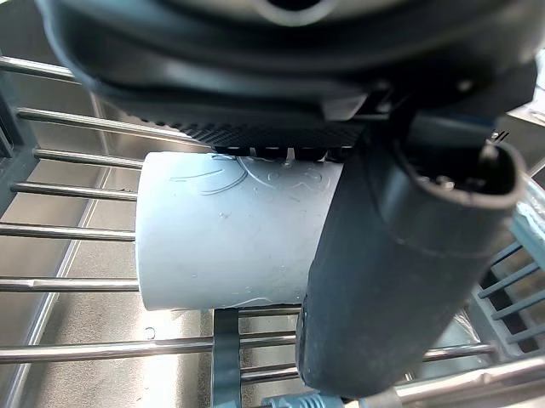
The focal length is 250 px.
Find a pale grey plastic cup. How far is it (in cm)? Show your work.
Pixel: (229, 229)
Edge pixels: (236, 306), (239, 157)
Size in pixels = √((239 - 236)² + (306 - 157)²) = 149 px
Physical size ≈ 5.5 cm
Depth = focal length × physical size / size in pixels = 250 × 5.5 / 149 = 9.2 cm
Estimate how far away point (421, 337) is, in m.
0.056
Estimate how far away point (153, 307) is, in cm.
8.8
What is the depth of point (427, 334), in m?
0.056
